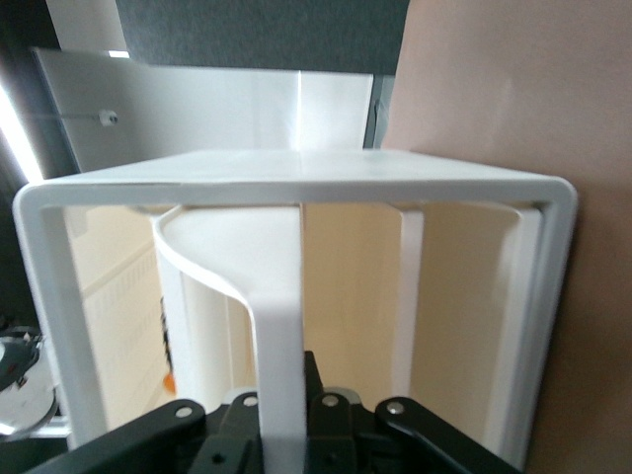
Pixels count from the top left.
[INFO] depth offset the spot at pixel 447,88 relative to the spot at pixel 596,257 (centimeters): 19.8
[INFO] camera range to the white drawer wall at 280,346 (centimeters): 10.2
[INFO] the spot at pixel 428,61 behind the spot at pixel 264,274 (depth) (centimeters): 34.2
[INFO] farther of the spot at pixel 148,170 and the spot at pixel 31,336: spot at pixel 31,336
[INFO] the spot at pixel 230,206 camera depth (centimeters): 19.7
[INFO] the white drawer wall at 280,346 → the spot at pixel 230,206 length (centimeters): 11.1
